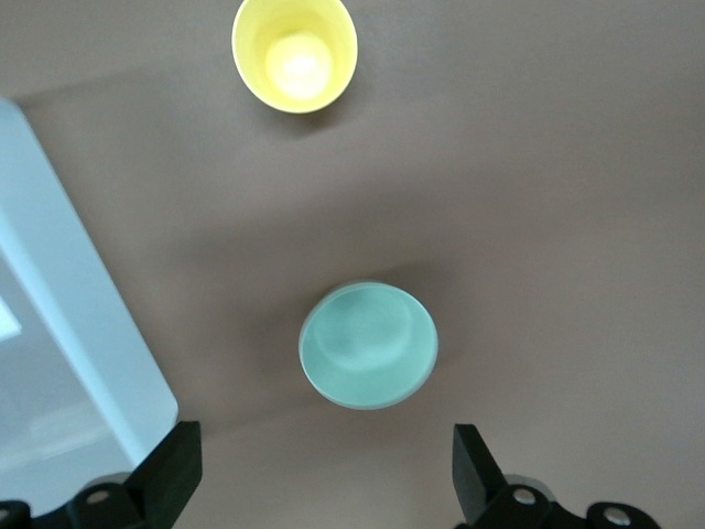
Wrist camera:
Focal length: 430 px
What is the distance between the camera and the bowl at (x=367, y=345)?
422 mm.
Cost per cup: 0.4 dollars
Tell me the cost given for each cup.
0.4 dollars per cup
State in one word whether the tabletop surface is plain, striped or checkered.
Plain
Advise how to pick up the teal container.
Grip it gently by the rim.
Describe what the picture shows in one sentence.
A yellow cup, a small teal bowl-like cup and part of a pale blue translucent container sit on a plain greyish surface, with two black gripper fingers at the bottom.
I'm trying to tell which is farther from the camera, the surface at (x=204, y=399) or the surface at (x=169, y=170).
The surface at (x=204, y=399).
